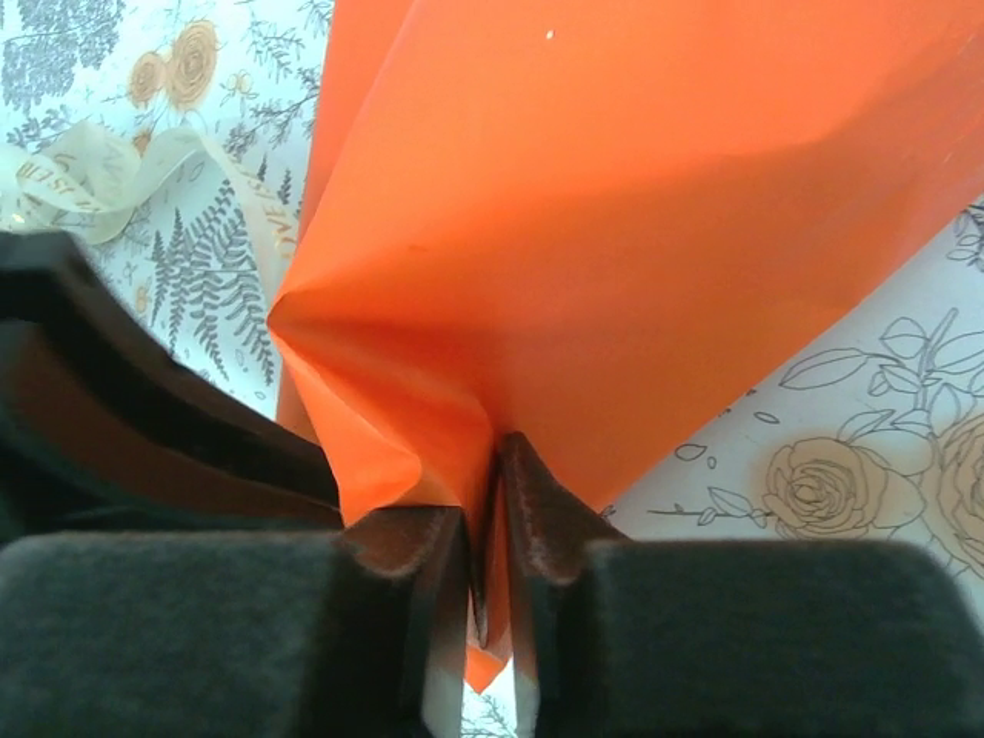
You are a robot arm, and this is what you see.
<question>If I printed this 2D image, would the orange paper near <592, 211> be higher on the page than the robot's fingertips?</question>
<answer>Yes.</answer>
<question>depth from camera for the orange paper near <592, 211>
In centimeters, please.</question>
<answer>Depth: 13.4 cm.</answer>
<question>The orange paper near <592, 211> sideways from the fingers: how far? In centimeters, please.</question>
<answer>About 2.3 cm right.</answer>
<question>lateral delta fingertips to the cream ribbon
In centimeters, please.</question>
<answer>I'd say 21.7 cm left.</answer>
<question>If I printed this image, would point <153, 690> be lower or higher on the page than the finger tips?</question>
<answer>In the image, point <153, 690> appears lower than the finger tips.</answer>
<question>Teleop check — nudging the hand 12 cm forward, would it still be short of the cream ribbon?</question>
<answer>yes</answer>
